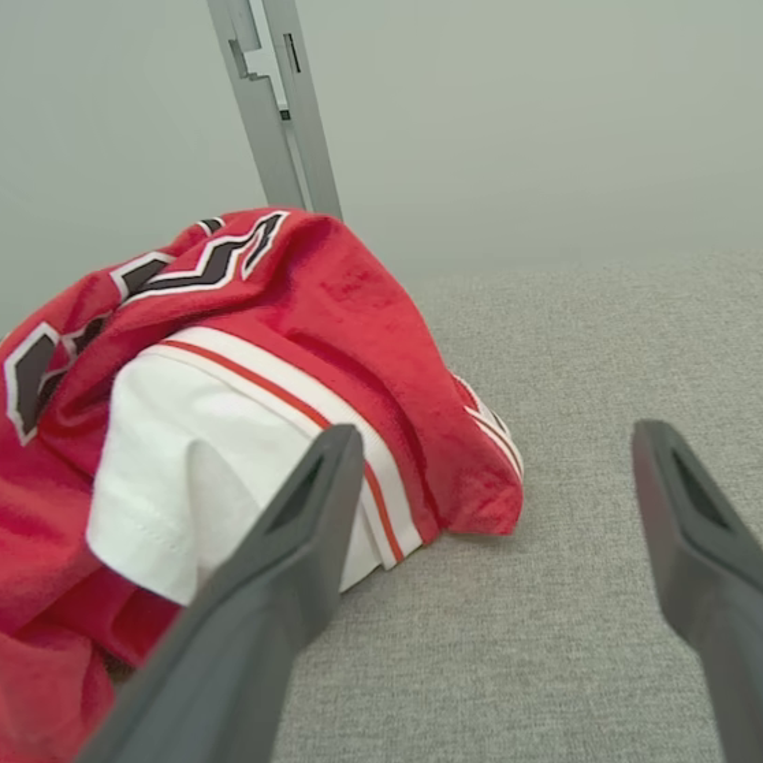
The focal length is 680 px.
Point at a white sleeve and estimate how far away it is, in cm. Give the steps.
Position in the image: (201, 450)
Edge pixels: (120, 573), (226, 385)
Apparent span = sqrt((226 - 120)^2 + (573 - 385)^2) = 216 px
Real span ≈ 6.2 cm
Distance from the camera = focal length * real span / apparent span = 680 * 6.2 / 216 = 19.5 cm
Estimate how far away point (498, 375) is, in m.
0.347
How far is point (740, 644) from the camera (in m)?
0.072
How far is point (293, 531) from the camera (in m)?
0.085
